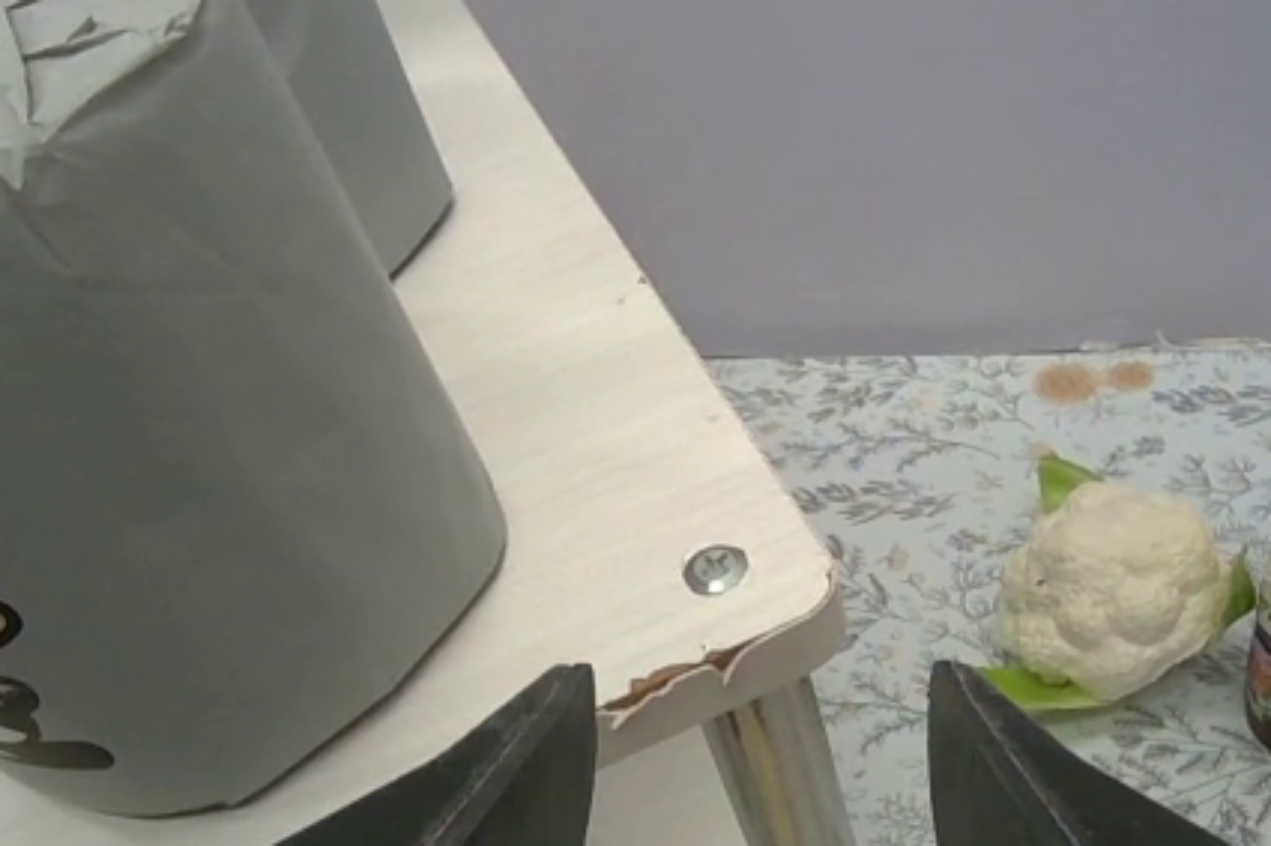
Prompt: Measure the width of the cauliflower from the image. Tell me briefly.
Response: Looks like 0.10 m.

Prompt: How far from the cauliflower @ (1122, 587) is the metal leg @ (773, 742)? Tell me briefly.
Response: Roughly 0.34 m in a straight line.

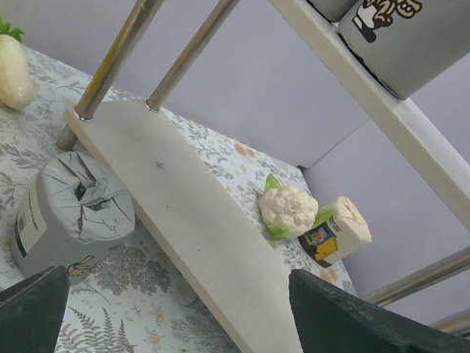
Prompt: How far from the metal leg @ (142, 14) is the printed label @ (30, 225)? Tell me briefly.
Response: Roughly 0.26 m in a straight line.

